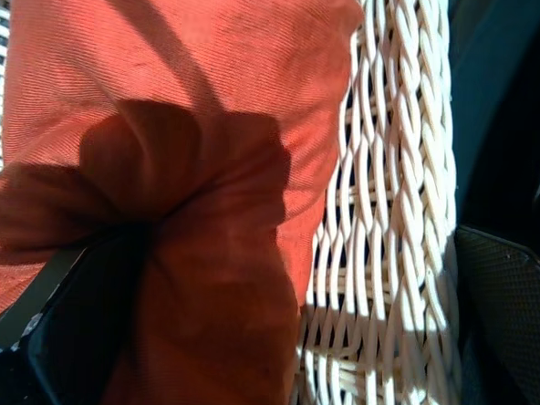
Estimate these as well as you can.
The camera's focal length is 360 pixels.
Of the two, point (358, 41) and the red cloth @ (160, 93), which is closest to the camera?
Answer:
The red cloth @ (160, 93)
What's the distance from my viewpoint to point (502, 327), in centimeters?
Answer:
8.3 centimeters
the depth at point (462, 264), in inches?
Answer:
3.9 inches
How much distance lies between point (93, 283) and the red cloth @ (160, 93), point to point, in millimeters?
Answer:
44 millimeters
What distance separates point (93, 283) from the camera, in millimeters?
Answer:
78 millimeters
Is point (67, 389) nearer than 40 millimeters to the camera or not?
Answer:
Nope
